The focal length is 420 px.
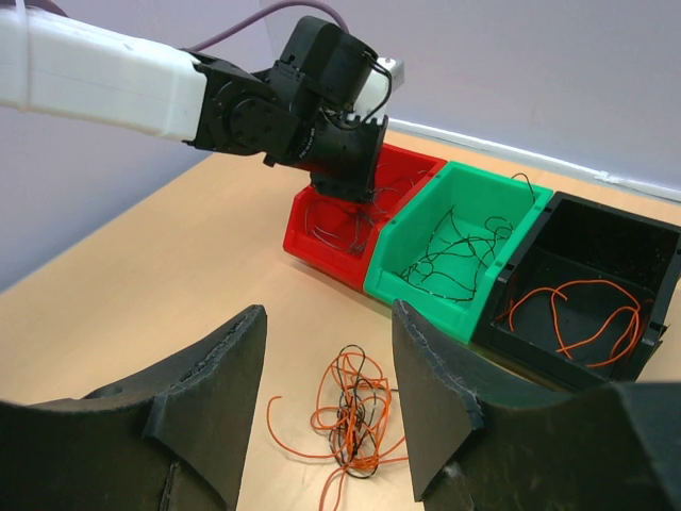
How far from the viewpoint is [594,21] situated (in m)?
0.470

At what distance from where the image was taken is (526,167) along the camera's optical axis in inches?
23.20

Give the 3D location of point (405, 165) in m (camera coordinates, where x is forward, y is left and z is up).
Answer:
(0.516, -0.078, 0.114)

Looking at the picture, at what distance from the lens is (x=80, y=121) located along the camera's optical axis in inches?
23.75

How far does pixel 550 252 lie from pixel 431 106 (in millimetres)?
333

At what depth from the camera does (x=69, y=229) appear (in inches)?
25.46

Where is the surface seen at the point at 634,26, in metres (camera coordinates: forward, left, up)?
(0.451, -0.316, 0.252)

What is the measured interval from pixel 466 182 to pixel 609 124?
219 mm

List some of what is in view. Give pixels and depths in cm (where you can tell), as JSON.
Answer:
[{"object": "tangled cables", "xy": [351, 411]}, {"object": "green bin", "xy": [419, 229], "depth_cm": 47.5}, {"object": "black bin", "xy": [596, 208], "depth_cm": 40.0}]

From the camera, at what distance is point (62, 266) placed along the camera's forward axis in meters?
0.585

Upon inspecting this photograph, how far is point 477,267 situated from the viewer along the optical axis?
46.2 centimetres

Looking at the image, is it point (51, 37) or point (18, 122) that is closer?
point (51, 37)

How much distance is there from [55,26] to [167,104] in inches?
2.74

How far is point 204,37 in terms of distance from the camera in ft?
2.322

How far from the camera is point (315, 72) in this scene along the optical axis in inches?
13.30

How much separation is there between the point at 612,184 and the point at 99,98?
0.593 metres

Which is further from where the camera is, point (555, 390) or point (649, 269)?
point (649, 269)

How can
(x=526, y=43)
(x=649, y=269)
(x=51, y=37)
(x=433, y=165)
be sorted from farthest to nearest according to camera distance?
(x=526, y=43) → (x=433, y=165) → (x=649, y=269) → (x=51, y=37)
